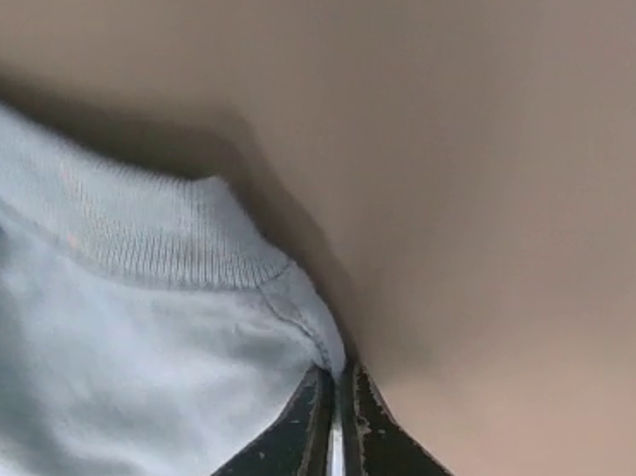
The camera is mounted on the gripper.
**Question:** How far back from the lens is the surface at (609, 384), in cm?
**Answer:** 14 centimetres

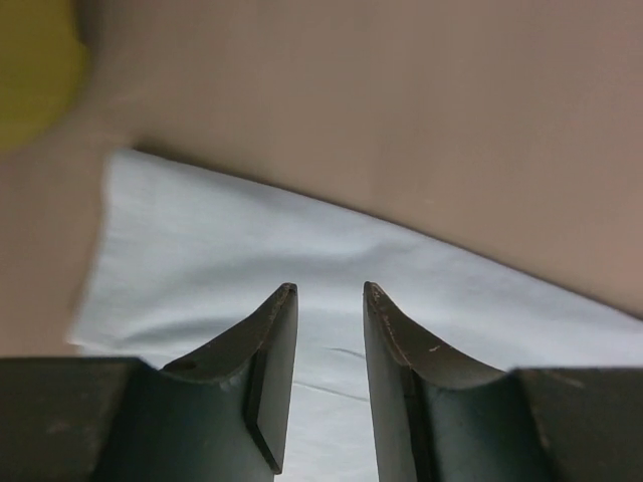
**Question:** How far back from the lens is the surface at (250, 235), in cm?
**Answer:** 24 centimetres

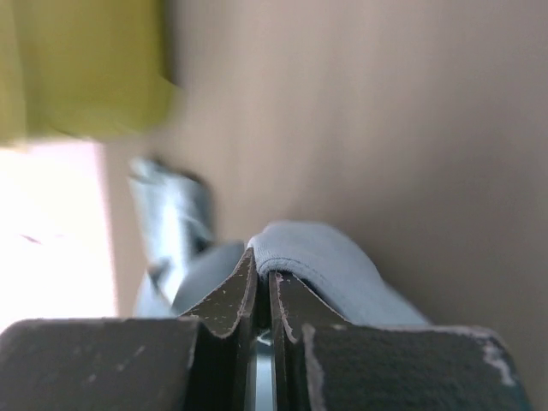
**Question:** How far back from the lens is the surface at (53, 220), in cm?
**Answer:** 65 centimetres

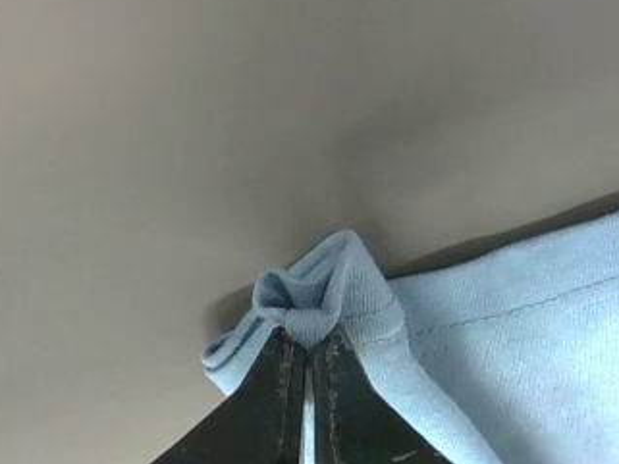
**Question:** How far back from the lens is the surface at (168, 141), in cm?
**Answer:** 15 centimetres

